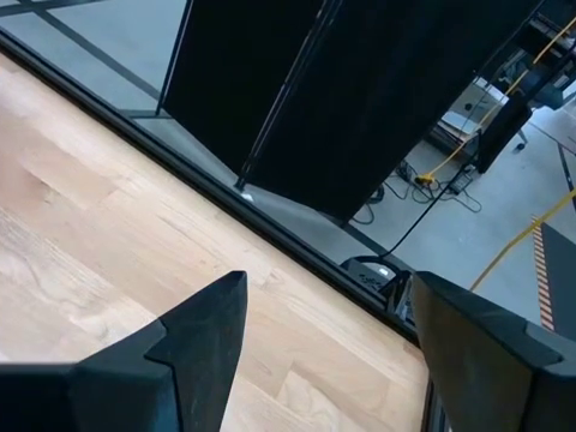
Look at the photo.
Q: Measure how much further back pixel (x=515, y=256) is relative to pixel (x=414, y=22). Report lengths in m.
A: approx. 1.3 m
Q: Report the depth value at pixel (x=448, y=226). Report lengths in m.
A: approx. 2.3 m
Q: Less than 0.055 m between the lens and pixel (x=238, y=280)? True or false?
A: false
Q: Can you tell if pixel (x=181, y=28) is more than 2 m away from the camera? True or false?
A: false
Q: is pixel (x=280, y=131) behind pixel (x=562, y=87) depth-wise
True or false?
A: false
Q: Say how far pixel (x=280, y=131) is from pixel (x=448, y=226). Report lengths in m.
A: approx. 1.3 m
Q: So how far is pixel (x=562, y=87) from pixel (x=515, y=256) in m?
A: approx. 1.2 m
